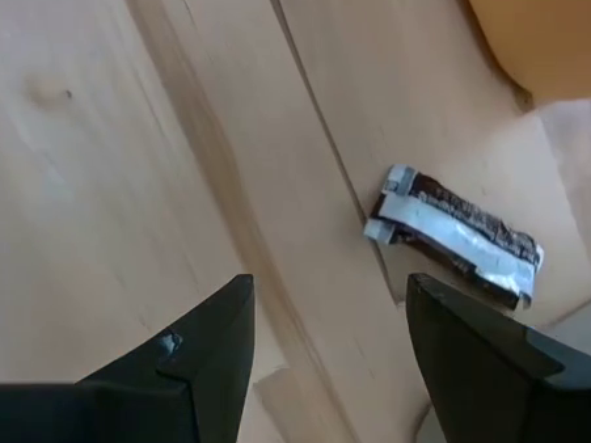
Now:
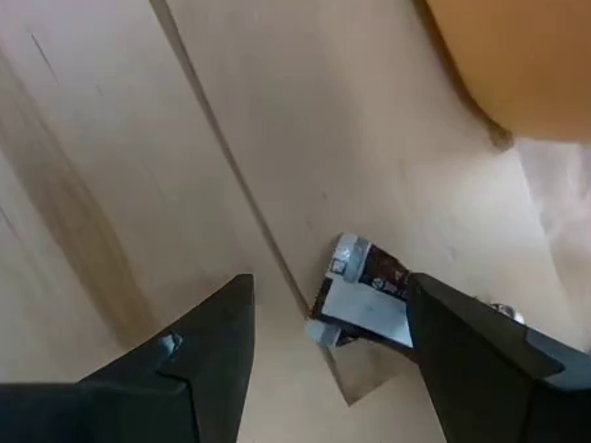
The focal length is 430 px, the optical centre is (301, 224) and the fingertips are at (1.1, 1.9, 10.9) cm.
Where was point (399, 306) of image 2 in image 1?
[439, 214]
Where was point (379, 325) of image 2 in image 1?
[424, 226]
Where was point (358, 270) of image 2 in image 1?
[407, 187]
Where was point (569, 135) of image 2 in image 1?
[577, 91]
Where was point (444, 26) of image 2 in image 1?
[475, 2]
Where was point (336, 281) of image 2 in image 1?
[389, 195]
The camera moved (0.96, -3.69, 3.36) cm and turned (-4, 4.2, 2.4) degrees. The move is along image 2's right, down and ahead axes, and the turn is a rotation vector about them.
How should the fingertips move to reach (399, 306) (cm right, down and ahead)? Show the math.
Same point in image 1: (439, 214)
Lens distortion: small
Without the rotation = (439, 214) rotated by (4, -4.2, -2.4) degrees = (404, 179)
Parallax in y = 179 - 306 = -127 px
Pixels from centre = 179 - 224 = -45 px
Depth = (focal length * move down - pixels from centre * move ahead) / parallax = (430 * (-3.69) - (-45) * 3.36) / (-127) = (-1586.7 - (-151.2)) / (-127) = -1435.5 / (-127) = 11.3 cm
Right of the camera = (x - centre x) * depth / focal length = (399 - 301) * 11.3 / 430 = 2.6 cm
Down from the camera = (y - centre y) * depth / focal length = (306 - 224) * 11.3 / 430 = 2.2 cm
Offset = (right, down, depth) - fingertips = (2.6, 2.2, 11.3) - (1.1, 1.9, 10.9) = (1.5, 0.3, 0.4) cm
Is that point where the fingertips would close? yes
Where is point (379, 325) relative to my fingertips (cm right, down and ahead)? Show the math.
Same point in image 1: (424, 226)
Lens distortion: small
Without the rotation = (424, 226) rotated by (4, -4.2, -2.4) degrees = (390, 192)
Parallax in y = 192 - 325 = -133 px
Pixels from centre = 192 - 224 = -32 px
Depth = (focal length * move down - pixels from centre * move ahead) / parallax = (430 * (-3.69) - (-32) * 3.36) / (-133) = (-1586.7 - (-107.52)) / (-133) = -1479.18 / (-133) = 11.1 cm
Right of the camera = (x - centre x) * depth / focal length = (379 - 301) * 11.1 / 430 = 2.0 cm
Down from the camera = (y - centre y) * depth / focal length = (325 - 224) * 11.1 / 430 = 2.6 cm
Offset = (right, down, depth) - fingertips = (2.0, 2.6, 11.1) - (1.1, 1.9, 10.9) = (0.9, 0.7, 0.2) cm
Is that point where the fingertips would close? yes
